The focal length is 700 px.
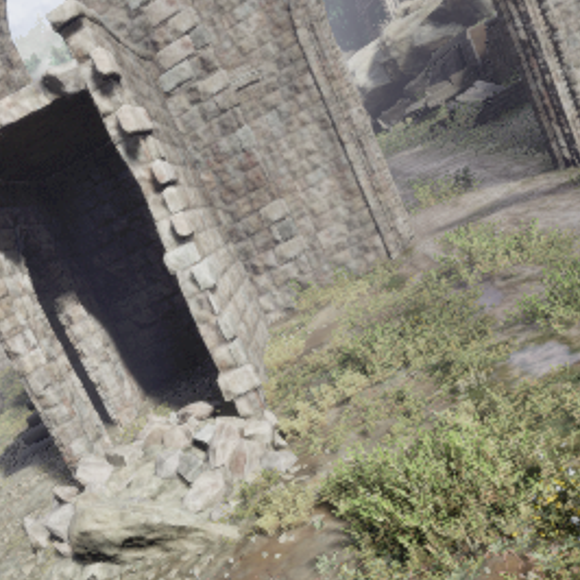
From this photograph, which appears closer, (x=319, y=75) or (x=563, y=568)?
(x=563, y=568)

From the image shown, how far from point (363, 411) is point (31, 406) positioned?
11659 mm

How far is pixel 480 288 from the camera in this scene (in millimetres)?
11615

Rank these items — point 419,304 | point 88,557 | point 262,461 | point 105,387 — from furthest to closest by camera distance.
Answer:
point 105,387 → point 419,304 → point 262,461 → point 88,557

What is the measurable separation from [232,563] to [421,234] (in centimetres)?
1067

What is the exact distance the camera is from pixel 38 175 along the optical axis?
48.3 ft

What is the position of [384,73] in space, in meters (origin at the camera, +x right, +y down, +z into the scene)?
(5.43, -13.37, 50.46)

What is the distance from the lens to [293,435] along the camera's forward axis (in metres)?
9.61

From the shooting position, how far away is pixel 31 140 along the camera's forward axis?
11.9 meters

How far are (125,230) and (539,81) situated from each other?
8.72 m

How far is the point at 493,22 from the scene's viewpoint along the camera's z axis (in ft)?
111

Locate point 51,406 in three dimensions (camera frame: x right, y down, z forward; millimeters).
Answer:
(-4017, 1935, 11155)

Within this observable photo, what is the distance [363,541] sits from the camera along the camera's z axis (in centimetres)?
662

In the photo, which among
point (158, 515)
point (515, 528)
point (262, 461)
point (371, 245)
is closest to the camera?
point (515, 528)

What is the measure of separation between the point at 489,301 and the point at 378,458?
13.7 ft

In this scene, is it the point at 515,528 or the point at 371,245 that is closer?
the point at 515,528

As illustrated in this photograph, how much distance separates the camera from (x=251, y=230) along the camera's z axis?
1568cm

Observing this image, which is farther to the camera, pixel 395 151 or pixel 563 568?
pixel 395 151

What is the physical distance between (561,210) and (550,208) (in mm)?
431

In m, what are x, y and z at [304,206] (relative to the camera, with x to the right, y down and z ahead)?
(0.17, -1.69, 15.97)

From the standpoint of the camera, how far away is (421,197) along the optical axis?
18.5m

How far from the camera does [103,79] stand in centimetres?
1053

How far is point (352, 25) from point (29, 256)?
58.1m
